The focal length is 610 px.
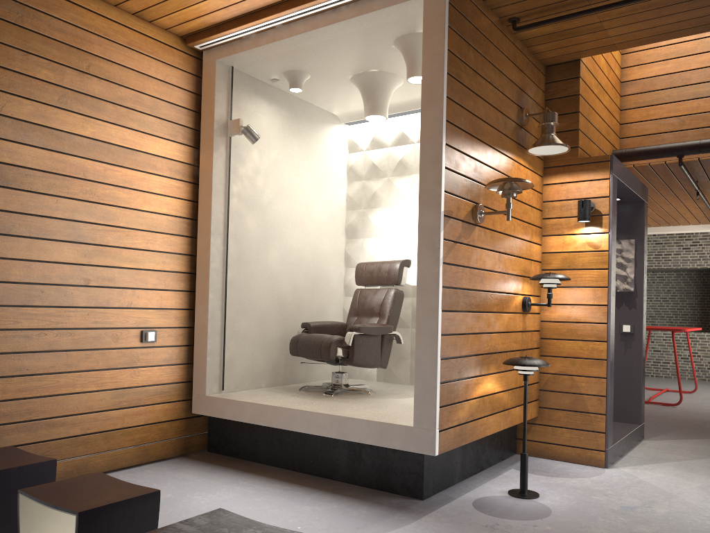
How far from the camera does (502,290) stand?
4.15m

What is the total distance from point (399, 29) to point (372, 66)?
637 mm

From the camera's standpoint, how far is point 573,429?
464 cm

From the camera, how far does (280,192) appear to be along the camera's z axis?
5089 millimetres

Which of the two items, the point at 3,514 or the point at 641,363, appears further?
the point at 641,363

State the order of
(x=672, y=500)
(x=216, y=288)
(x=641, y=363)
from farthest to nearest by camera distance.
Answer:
(x=641, y=363) → (x=216, y=288) → (x=672, y=500)

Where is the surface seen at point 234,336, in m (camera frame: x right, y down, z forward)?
(-0.92, 0.30, 4.68)

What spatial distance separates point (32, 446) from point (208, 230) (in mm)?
1823

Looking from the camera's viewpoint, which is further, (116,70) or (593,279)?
(593,279)

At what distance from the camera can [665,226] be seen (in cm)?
949

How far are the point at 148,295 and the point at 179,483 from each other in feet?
4.21

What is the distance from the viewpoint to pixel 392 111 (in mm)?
5435

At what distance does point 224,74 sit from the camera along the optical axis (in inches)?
180

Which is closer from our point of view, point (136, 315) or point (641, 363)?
point (136, 315)

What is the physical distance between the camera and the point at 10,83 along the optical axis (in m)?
3.48

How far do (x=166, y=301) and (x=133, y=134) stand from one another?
1.16 m

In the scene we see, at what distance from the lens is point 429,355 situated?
3419mm

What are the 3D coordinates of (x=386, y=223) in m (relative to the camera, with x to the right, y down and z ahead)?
(0.29, -0.68, 5.60)

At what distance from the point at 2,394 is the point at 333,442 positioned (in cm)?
197

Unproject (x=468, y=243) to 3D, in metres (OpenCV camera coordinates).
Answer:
(0.68, -0.33, 3.70)

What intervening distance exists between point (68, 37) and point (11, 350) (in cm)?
192

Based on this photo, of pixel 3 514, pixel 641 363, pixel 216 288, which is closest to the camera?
pixel 3 514

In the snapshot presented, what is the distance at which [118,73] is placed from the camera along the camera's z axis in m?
4.05
